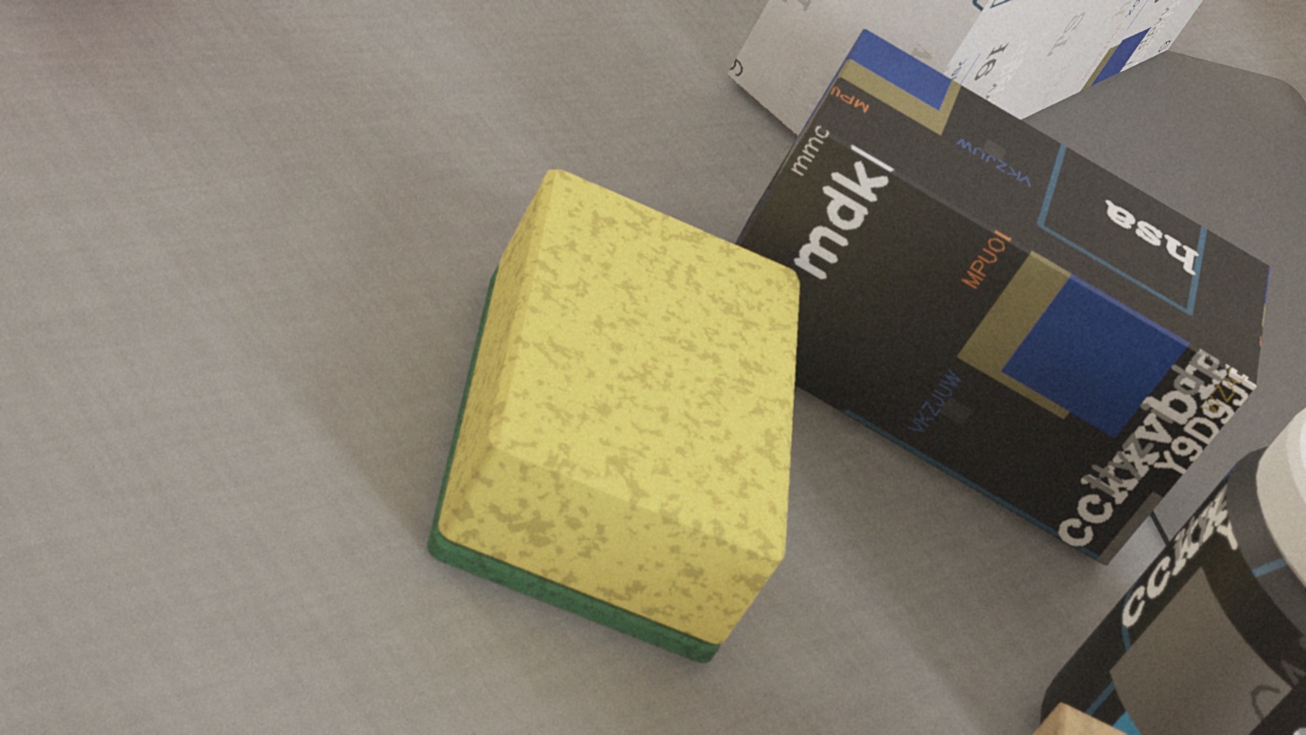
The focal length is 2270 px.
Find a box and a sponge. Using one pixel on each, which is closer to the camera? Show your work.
Box: pixel (1005, 300), depth ≈ 56.6 cm
Sponge: pixel (625, 422), depth ≈ 49.5 cm
Depths: 49.5 < 56.6
Closer: sponge
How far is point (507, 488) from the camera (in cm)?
47.9
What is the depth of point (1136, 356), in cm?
56.4
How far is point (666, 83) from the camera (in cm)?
68.4
